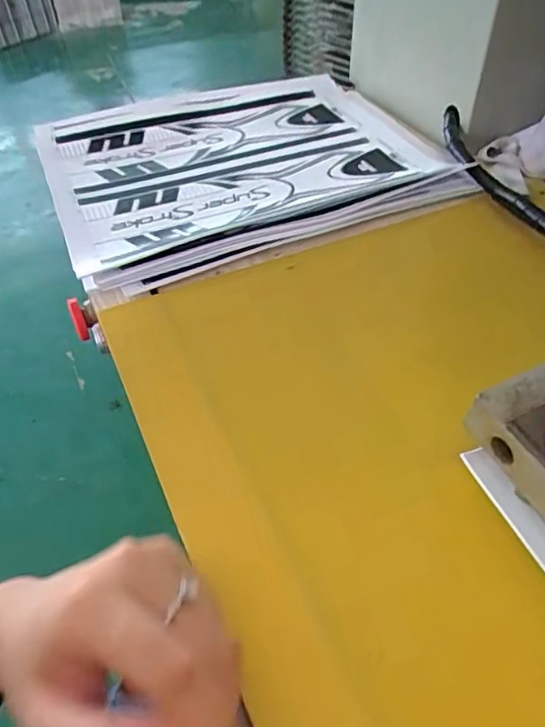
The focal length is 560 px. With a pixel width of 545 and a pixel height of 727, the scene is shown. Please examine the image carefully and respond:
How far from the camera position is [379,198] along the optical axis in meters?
0.46

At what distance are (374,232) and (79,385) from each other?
113.9 cm

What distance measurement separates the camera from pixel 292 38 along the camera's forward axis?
6.356 ft

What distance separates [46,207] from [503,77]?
1.77 meters

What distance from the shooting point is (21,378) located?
1.45m

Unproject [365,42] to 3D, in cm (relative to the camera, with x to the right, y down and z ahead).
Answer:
(10.6, -36.4, 63.3)

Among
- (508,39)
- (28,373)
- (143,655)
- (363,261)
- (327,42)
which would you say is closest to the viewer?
(143,655)

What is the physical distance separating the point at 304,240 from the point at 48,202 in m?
1.74

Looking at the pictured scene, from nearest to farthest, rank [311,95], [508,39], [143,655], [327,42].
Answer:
[143,655], [508,39], [311,95], [327,42]

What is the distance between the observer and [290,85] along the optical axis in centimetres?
61.8

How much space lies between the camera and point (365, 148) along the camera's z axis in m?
0.52

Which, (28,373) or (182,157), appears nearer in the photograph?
(182,157)

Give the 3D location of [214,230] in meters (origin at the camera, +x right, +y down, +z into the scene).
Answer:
(-0.044, -0.102, 0.427)

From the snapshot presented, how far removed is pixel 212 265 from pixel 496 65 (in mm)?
320

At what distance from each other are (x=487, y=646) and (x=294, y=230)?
304 mm

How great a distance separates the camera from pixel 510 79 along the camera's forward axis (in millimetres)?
522

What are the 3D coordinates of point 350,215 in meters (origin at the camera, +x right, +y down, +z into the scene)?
(0.063, -0.118, 0.448)

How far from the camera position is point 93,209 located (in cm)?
44.9

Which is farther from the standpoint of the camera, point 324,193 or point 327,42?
point 327,42

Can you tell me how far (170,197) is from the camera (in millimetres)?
475

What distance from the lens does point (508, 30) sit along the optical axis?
0.47 metres

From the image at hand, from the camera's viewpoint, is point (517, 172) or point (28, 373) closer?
point (517, 172)

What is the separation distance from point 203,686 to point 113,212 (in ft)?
1.21
